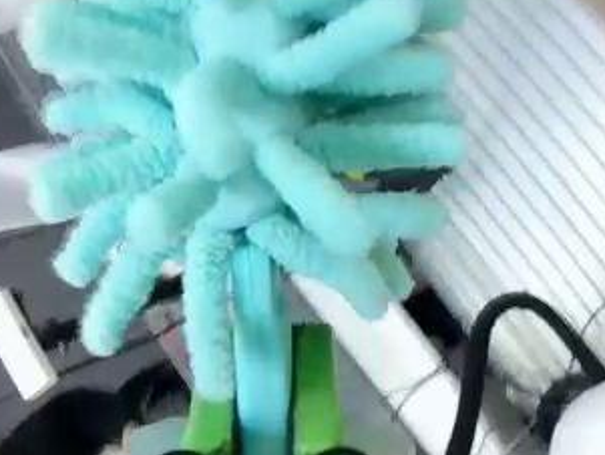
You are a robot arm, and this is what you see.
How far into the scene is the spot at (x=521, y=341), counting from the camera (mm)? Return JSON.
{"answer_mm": 1033}
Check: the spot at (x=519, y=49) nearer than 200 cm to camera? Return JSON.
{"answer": true}
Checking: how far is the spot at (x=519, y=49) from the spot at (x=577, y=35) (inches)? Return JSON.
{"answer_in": 3}
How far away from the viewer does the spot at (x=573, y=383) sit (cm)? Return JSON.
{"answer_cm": 100}
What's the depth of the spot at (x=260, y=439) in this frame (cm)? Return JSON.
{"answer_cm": 12}
